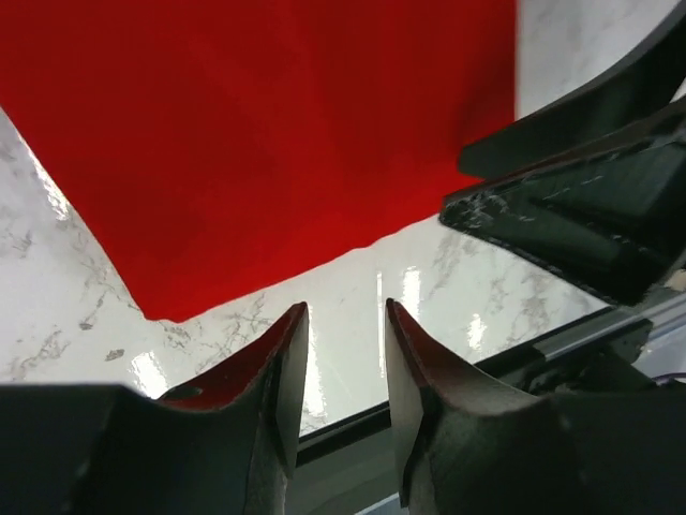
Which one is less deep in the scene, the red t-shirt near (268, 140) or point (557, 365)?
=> the red t-shirt near (268, 140)
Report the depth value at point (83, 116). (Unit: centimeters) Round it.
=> about 17 cm
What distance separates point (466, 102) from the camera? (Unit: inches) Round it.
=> about 10 in
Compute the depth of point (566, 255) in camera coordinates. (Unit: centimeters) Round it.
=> about 16 cm
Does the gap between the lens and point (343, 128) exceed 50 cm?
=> no
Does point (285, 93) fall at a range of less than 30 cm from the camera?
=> yes
